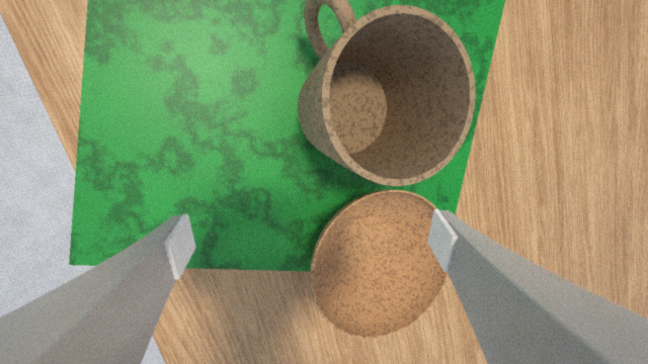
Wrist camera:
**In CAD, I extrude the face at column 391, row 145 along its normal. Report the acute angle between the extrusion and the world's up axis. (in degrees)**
84°

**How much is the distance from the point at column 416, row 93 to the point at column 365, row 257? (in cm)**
16 centimeters

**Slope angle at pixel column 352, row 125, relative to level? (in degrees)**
0°

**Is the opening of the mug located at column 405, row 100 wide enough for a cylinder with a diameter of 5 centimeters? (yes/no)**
Yes

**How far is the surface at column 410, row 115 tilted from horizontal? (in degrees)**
84°

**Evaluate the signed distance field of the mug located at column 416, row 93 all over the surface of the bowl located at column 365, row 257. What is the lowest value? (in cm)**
2 centimeters

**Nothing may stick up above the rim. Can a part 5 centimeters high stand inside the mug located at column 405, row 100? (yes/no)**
Yes

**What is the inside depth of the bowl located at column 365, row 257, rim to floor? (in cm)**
4 centimeters

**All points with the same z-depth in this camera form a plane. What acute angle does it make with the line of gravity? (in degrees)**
70°

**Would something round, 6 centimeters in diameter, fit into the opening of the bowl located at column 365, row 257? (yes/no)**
Yes

